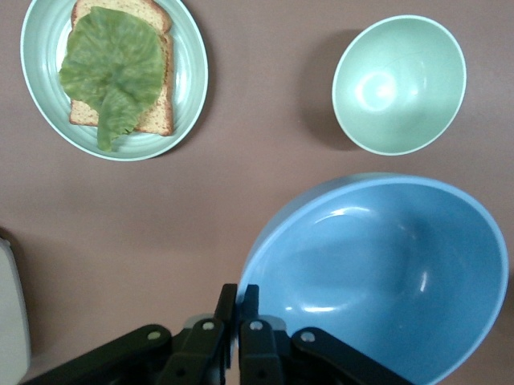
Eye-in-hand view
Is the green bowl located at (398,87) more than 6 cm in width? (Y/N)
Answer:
Y.
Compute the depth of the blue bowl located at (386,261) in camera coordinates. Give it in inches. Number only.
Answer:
7.6
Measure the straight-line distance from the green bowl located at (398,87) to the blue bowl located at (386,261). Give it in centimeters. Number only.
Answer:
24.5
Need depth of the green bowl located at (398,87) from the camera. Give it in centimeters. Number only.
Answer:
35.5
